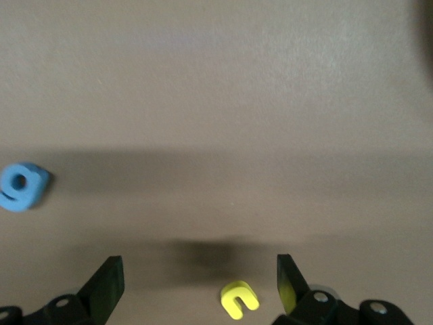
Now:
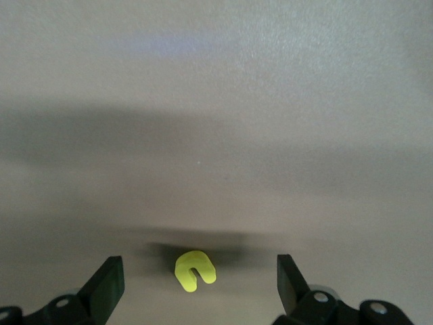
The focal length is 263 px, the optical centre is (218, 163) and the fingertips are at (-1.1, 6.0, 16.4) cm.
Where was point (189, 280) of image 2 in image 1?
[234, 309]
